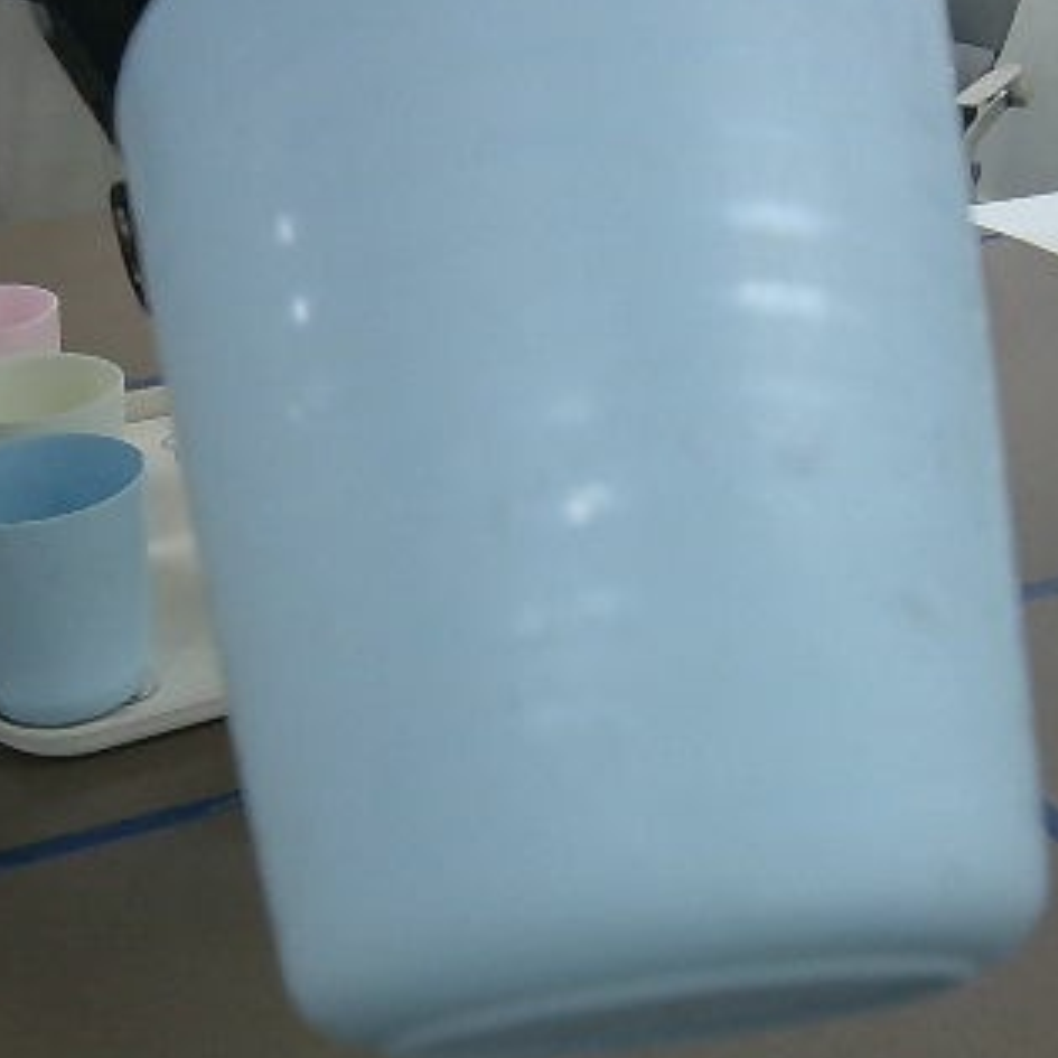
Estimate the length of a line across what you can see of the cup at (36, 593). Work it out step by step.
True size ≈ 10.1 cm
Endpoints: (27, 439), (44, 727)
Size in pixels = √((44 − 27)² + (727 − 439)²) = 289 px
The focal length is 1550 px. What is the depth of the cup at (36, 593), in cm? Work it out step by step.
Depth = focal length × true size ÷ size in pixels = 1550 × 10.1 ÷ 289 = 54.2 cm
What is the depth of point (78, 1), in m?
0.231
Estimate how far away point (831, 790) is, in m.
0.128
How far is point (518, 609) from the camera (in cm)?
13.0
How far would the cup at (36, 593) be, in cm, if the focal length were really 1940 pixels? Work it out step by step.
Depth = focal length × true size ÷ size in pixels = 1940 × 10.1 ÷ 289 = 67.8 cm
